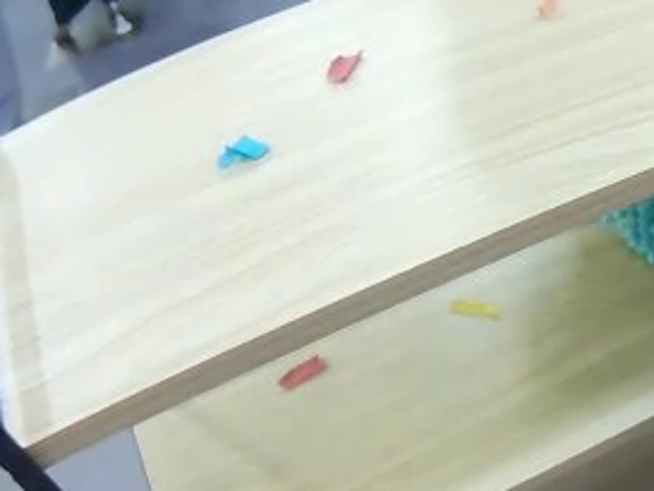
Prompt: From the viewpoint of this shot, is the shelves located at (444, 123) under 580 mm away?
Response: Yes

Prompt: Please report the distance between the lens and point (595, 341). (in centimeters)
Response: Depth: 47.1 cm.

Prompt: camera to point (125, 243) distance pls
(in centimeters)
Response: The camera is 33.5 cm from point (125, 243).

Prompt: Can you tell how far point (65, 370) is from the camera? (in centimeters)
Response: The camera is 29.6 cm from point (65, 370).

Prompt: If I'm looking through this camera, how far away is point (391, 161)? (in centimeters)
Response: Somewhere near 33.1 cm.

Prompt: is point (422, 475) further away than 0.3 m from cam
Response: Yes

